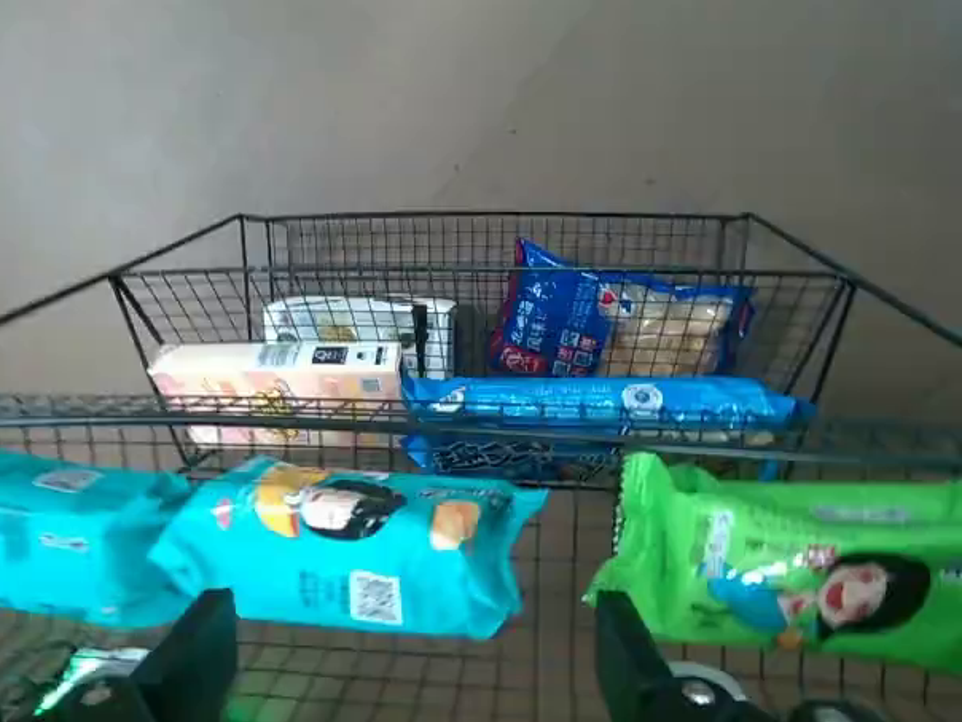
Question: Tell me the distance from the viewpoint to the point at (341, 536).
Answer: approx. 175 mm

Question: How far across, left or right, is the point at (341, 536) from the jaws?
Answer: 24 mm left

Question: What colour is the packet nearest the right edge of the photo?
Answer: It is bright green.

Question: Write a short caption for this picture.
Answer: A robot gripper reaches over wire baskets holding packaged goods.

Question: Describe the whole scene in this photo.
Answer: Several packaged goods in bags and boxes sit in black wire baskets in front of a plain greyish wall or floor. Some brightly coloured packets lie in the nearer basket, and more packages are in the one beyond it. Two dark gripper fingers show at the bottom edge.

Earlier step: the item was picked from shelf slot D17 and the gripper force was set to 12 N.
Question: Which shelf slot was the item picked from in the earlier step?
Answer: The item was picked from shelf slot D17.

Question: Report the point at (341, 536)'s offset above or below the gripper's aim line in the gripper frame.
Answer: 8 mm up

